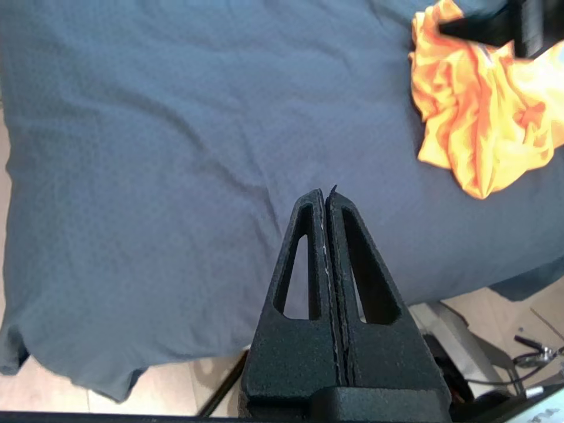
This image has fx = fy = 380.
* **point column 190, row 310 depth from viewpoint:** 33.5 cm
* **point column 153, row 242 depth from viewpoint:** 32.0 cm
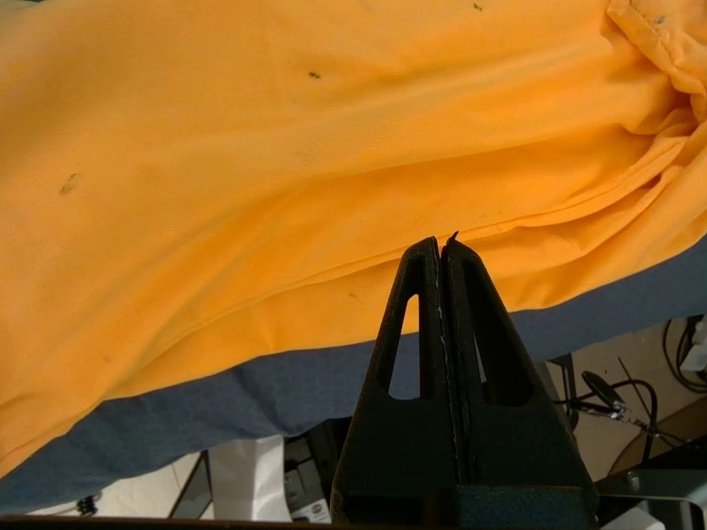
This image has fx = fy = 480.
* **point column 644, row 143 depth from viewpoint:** 22.1 cm
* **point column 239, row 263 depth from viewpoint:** 17.1 cm
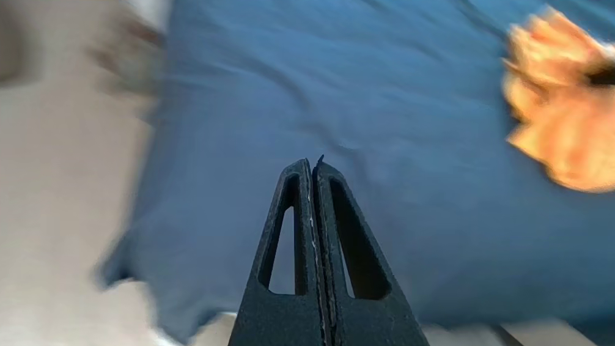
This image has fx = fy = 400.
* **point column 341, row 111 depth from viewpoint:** 43.1 cm
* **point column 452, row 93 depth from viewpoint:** 48.1 cm
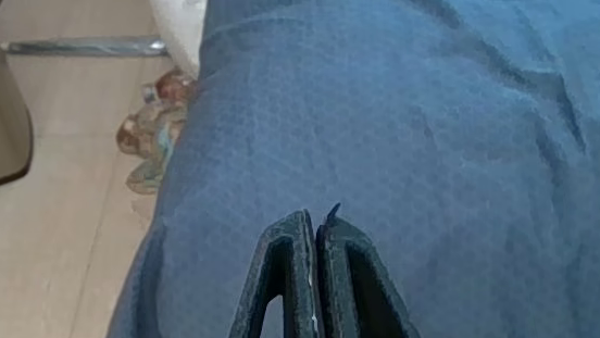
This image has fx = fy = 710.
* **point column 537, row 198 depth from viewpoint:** 37.0 cm
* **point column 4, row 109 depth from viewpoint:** 121.3 cm
